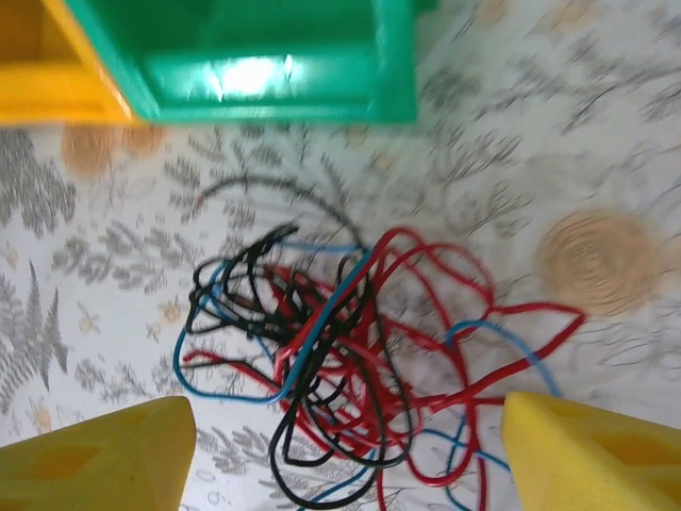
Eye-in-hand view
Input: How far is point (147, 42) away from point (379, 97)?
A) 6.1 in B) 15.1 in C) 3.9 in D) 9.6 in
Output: C
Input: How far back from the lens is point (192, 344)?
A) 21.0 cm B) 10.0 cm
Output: A
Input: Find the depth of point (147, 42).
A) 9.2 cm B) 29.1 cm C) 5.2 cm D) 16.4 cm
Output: D
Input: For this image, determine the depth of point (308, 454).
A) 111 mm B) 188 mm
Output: B
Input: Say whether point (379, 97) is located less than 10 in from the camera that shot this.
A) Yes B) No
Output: A
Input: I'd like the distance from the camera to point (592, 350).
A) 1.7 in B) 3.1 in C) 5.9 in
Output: C
